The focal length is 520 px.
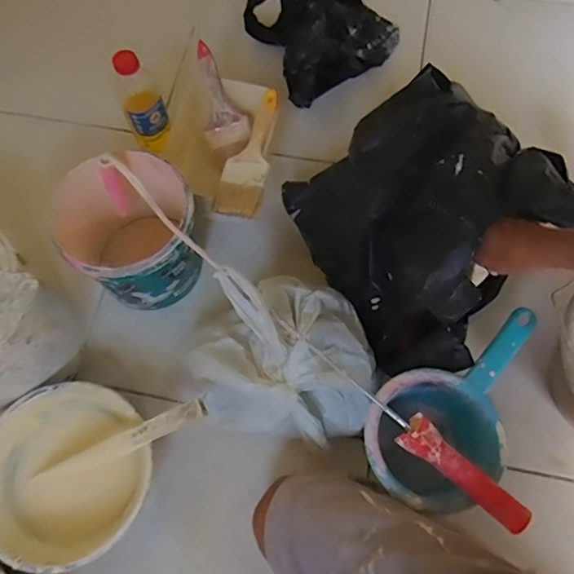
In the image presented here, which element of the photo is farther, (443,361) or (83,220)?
(83,220)

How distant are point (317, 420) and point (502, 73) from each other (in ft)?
2.147

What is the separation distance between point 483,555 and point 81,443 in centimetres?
47.3

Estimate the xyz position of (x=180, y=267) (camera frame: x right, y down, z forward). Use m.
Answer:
(-0.138, -0.025, 0.672)

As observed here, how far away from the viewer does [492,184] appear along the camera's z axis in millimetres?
549

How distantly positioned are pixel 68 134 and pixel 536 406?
103.0cm

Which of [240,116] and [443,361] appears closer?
[443,361]

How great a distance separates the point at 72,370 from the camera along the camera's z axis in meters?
0.691

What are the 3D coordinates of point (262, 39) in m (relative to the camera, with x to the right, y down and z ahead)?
(-0.041, -0.420, 0.878)

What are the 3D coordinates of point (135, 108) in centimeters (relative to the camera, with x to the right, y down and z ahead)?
(-21.0, -24.9, 71.9)

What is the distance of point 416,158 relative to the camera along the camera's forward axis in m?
0.577

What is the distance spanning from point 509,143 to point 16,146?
3.119 ft

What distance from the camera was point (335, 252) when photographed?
2.218ft

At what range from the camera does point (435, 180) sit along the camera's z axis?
0.569m

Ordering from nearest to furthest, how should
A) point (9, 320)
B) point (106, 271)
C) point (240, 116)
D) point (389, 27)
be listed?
point (9, 320), point (106, 271), point (240, 116), point (389, 27)

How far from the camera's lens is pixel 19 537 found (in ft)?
1.973

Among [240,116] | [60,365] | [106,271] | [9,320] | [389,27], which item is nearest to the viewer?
[9,320]

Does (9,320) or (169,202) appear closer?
(9,320)

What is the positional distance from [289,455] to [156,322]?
25.9cm

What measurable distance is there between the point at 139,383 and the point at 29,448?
14.9 centimetres

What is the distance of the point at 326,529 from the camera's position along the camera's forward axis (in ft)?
1.609

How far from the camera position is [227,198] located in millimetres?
667

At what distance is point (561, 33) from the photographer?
3.037ft
